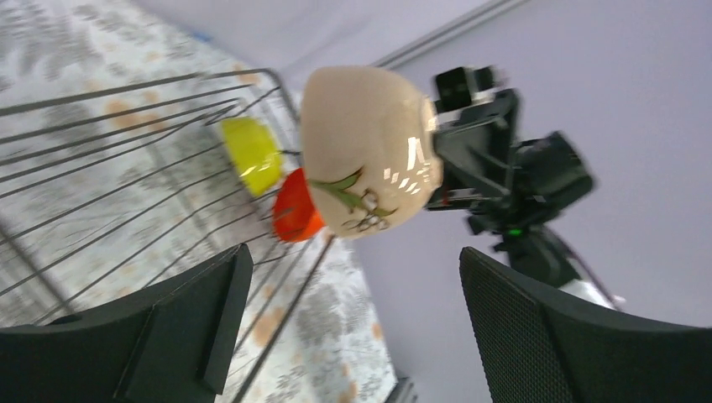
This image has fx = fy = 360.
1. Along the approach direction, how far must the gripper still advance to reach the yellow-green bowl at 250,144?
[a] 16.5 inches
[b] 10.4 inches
[b] 10.4 inches
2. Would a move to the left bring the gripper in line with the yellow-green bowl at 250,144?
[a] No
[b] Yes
[b] Yes
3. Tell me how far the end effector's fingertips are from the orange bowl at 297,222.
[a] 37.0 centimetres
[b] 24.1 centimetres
[a] 37.0 centimetres
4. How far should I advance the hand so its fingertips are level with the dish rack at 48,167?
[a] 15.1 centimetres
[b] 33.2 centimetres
[a] 15.1 centimetres
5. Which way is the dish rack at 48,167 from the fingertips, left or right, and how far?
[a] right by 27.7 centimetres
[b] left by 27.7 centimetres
[b] left by 27.7 centimetres
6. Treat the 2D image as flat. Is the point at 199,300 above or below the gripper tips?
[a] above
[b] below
[b] below
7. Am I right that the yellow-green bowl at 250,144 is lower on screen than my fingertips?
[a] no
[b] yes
[a] no
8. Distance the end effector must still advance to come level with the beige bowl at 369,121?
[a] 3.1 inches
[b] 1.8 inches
[a] 3.1 inches
